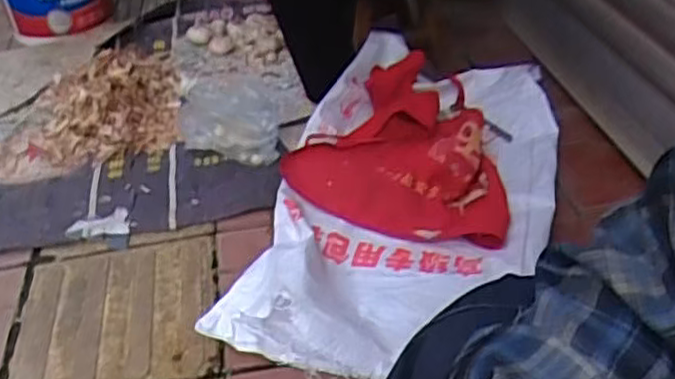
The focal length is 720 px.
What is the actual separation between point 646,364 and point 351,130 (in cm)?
113.2

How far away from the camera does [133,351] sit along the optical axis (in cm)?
102.0

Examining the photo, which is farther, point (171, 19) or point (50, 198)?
point (171, 19)

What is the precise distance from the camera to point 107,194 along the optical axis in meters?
1.34

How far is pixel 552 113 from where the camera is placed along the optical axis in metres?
1.46

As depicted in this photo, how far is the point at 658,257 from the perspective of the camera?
12.55 inches

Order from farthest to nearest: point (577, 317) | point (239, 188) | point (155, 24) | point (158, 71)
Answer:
point (155, 24) > point (158, 71) > point (239, 188) > point (577, 317)

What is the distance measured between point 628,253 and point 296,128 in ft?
3.68

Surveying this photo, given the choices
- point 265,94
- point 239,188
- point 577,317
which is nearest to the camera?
point 577,317

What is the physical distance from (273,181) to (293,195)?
9.8 cm

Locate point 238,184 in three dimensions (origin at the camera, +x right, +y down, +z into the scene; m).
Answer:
(-0.183, -0.010, 1.324)

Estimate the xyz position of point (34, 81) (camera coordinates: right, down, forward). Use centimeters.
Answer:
(-71.9, -25.7, 170.3)

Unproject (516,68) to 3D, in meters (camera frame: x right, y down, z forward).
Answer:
(0.374, -0.253, 1.499)

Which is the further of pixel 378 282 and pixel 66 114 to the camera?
pixel 66 114

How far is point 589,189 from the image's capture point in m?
1.32

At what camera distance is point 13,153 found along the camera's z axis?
1.48 meters

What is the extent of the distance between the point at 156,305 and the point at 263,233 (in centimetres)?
22.6

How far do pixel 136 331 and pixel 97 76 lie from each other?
2.500 feet

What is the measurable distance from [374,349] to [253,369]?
171 mm

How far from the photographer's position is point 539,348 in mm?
314

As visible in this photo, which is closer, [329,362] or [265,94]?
[329,362]

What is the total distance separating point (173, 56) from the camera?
1.81m

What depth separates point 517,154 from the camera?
1.39 m
